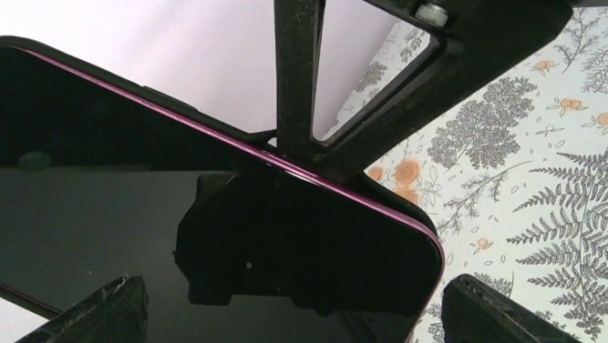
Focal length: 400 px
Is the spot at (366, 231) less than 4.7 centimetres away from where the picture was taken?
No.
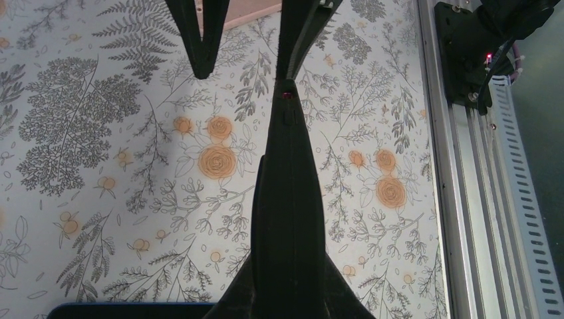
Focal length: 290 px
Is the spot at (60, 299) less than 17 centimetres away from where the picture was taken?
No.
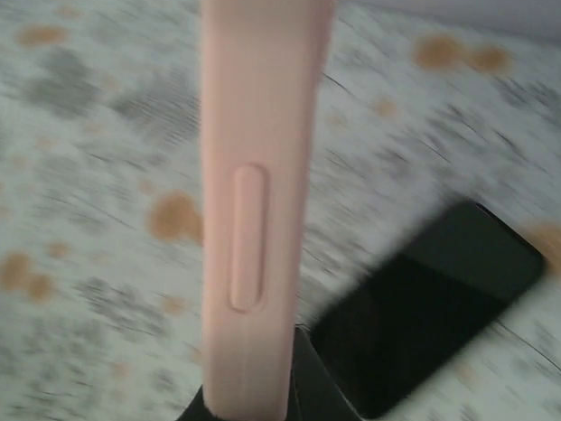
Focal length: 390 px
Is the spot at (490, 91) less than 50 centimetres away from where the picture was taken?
Yes.
